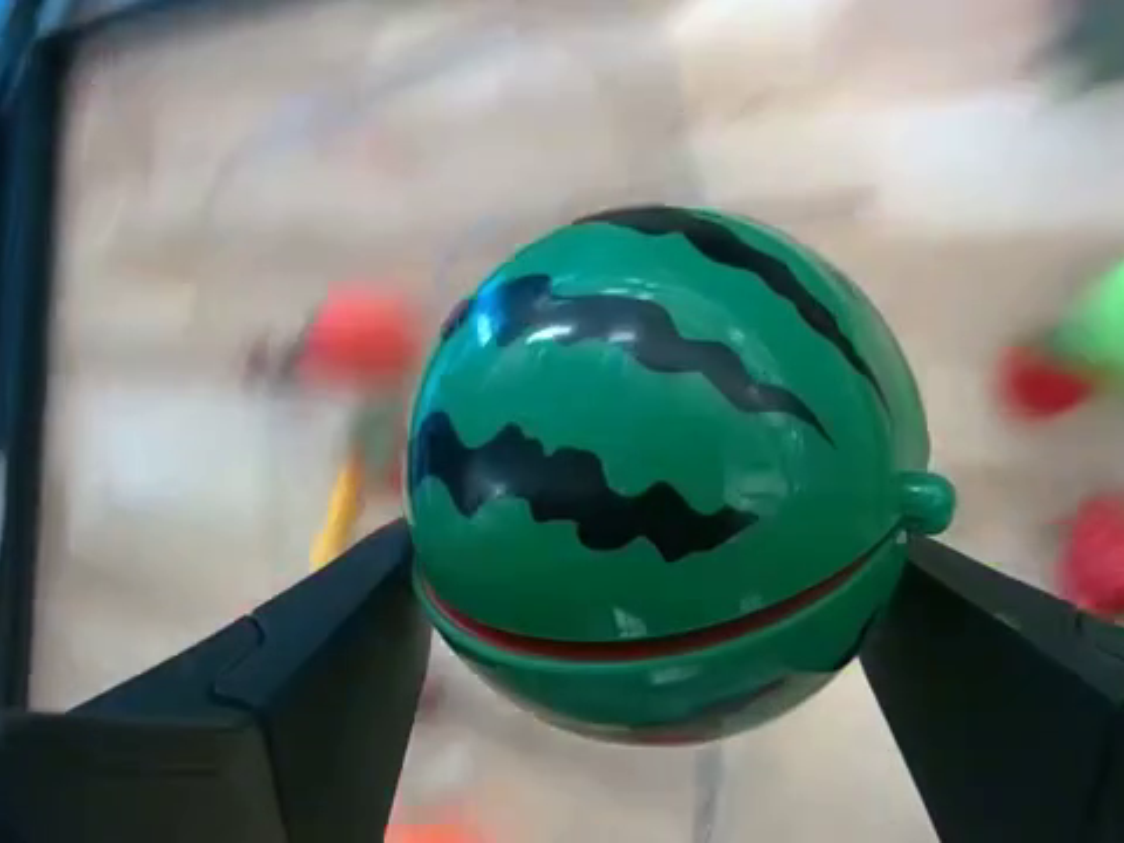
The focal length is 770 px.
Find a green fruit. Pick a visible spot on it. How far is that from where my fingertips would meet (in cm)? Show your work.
Where the fingertips would meet: at (661, 550), depth: about 10.9 cm
Green fruit: at (675, 490), depth: about 7.2 cm
Ahead = object depth - fingertip depth = 7.2 - 10.9 = -3.7 cm
Right of the fingertips: about -0.2 cm
Down from the fingertips: about -1.2 cm
Total distance = sqrt(ahead^2 + right^2 + down^2) = sqrt((-3.7)^2 + (-0.2)^2 + (-1.2)^2) = 3.9 cm
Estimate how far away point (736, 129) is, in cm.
28.3
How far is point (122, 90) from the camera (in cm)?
47.4
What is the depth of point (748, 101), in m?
0.28
